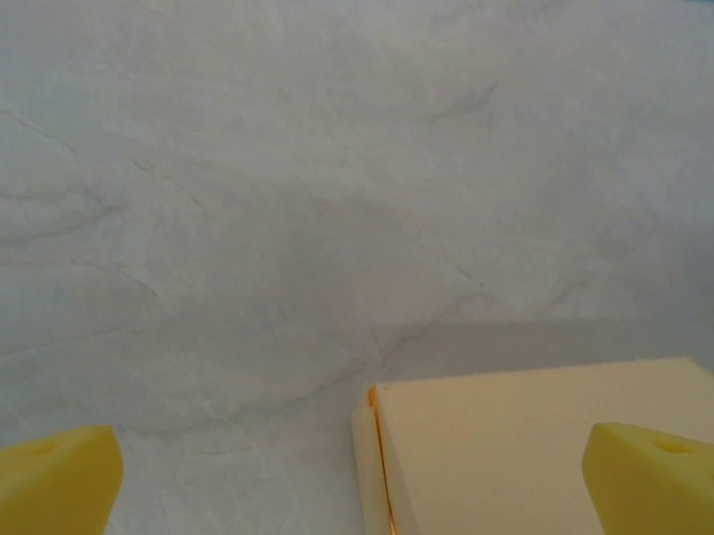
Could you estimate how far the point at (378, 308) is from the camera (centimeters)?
I'd estimate 24.1 cm.

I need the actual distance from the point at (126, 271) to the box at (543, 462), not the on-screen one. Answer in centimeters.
Straight line: 21.0 cm.

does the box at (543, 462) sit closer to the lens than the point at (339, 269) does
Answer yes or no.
yes

